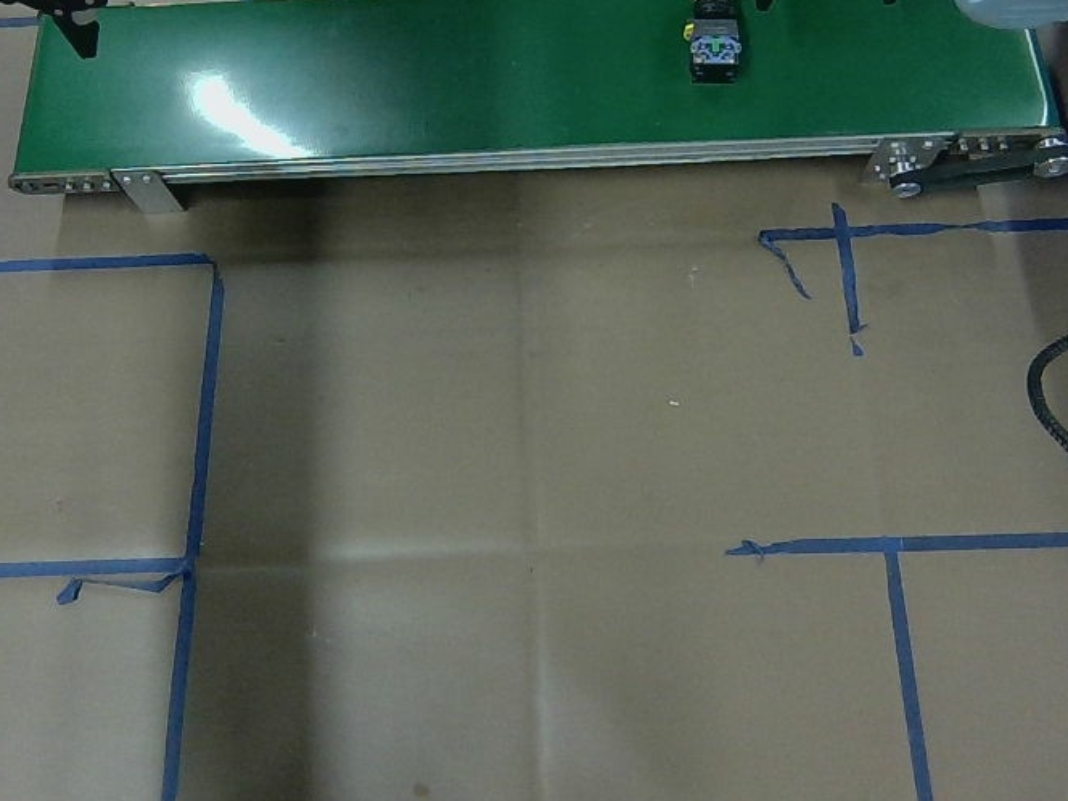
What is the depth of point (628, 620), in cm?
76.7
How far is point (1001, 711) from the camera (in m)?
0.733
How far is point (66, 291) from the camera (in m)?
0.895
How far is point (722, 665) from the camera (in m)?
0.749
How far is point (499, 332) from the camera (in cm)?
85.5
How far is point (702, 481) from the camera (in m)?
0.801
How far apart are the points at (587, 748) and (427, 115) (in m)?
0.464
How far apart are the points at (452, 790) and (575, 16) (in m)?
0.568
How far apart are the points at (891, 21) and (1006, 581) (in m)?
0.419
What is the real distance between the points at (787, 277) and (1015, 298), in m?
0.168
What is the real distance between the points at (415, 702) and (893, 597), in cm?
33.1
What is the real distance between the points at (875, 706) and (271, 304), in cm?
51.7
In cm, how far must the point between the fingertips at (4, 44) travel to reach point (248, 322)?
33.1
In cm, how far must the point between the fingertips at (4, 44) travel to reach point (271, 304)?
33.5
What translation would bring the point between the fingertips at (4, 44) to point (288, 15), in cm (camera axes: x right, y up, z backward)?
8.9, 8.4, -31.4
